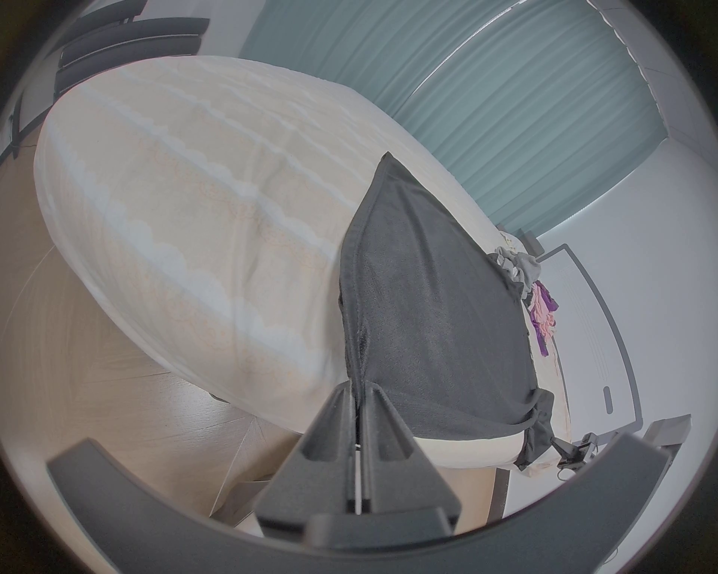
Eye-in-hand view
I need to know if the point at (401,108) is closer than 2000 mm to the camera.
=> yes
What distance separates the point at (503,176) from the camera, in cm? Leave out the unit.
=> 125.8
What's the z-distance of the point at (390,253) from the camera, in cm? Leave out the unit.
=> 19.3
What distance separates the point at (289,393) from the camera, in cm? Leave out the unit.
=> 10.5
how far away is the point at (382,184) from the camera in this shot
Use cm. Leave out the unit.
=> 26.1
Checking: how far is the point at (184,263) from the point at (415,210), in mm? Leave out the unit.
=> 286
